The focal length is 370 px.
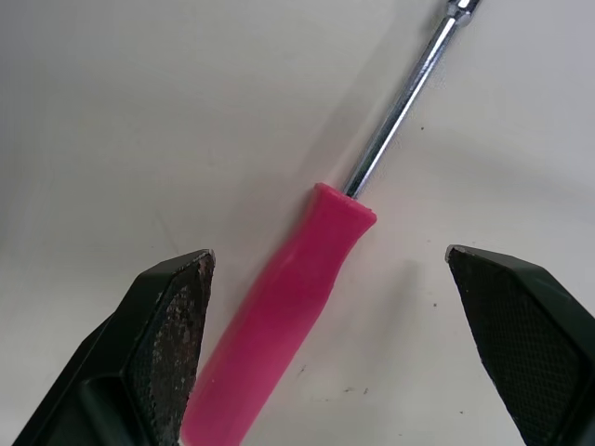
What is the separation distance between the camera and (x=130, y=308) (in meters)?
0.065

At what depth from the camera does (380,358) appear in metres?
0.121

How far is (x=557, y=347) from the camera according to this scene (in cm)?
6.1

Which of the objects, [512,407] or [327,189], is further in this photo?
[327,189]

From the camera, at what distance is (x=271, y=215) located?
109 mm

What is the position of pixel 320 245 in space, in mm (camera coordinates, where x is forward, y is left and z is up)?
(108, -6, -6)

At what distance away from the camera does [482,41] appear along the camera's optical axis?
0.102 meters

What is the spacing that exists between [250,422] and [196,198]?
76 millimetres

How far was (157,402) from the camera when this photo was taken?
64 mm

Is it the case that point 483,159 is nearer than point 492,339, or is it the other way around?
point 492,339

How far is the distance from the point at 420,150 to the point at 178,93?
0.232 feet

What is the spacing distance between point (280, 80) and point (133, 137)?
4.3 cm

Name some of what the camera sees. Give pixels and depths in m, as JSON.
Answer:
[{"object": "screwdriver", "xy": [280, 353], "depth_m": 0.115}]

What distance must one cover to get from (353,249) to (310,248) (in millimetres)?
14

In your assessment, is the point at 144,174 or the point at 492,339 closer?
the point at 492,339

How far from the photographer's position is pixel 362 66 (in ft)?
0.334

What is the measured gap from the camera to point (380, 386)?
0.405 ft

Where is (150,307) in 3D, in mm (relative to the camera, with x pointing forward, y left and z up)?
(65, 27, -15)
